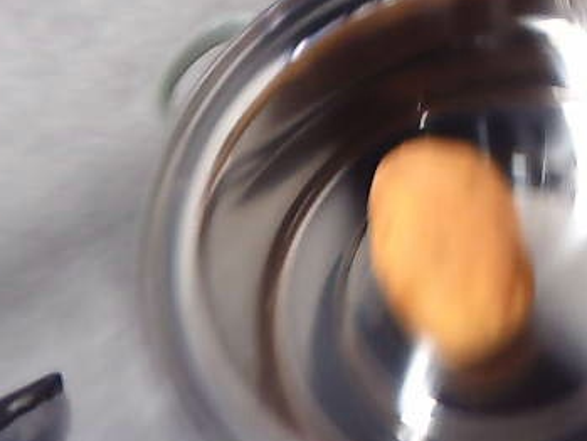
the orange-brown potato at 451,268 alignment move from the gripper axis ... 4 cm to the right, 3 cm down.
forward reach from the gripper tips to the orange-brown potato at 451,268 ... 14 cm.
